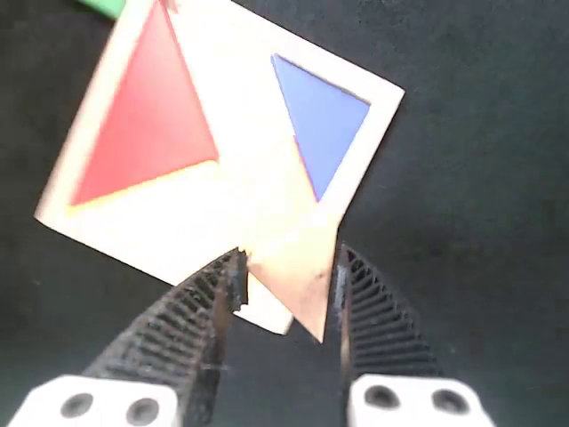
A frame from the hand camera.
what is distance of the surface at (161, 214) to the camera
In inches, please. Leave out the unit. 7
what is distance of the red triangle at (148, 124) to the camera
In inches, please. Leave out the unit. 7
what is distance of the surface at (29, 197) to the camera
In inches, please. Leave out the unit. 7
